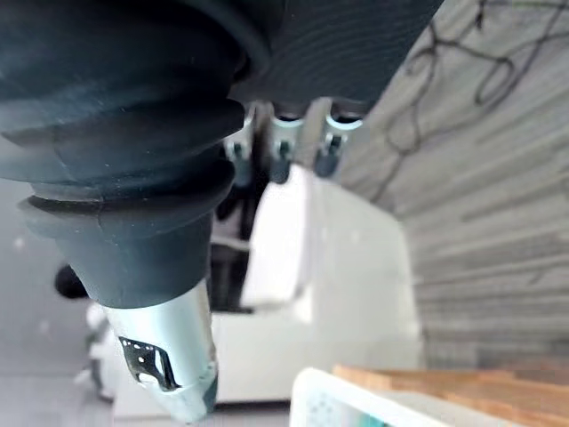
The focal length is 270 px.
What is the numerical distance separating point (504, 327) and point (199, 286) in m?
0.79

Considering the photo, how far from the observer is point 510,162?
0.65m

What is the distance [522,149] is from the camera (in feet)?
2.07

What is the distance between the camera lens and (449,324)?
0.71m

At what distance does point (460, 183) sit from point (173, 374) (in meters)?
0.86

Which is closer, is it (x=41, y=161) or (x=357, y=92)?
(x=41, y=161)

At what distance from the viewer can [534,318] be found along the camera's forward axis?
56.4cm

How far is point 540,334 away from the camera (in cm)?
54.9

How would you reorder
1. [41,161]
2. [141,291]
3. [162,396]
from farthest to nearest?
[162,396] > [141,291] > [41,161]

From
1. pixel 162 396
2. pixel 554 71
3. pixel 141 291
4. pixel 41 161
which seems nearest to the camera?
pixel 41 161

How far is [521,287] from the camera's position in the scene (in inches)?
23.45

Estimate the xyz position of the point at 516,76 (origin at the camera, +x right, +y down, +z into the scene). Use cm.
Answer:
(59.6, -37.0, 65.7)

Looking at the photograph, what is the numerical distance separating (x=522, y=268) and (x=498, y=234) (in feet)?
0.30

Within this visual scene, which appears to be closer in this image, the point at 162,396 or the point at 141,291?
the point at 141,291

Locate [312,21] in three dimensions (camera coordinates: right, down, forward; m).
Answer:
(0.006, -0.035, 0.047)

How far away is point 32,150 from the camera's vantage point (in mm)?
39

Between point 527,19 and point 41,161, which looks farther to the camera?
point 527,19

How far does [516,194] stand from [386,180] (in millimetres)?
373

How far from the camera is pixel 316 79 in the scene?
6.1cm

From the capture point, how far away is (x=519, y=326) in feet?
1.92

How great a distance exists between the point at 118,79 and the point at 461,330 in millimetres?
863

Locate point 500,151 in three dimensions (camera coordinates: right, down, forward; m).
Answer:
(0.560, -0.182, 0.667)

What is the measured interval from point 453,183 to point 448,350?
17.64 inches
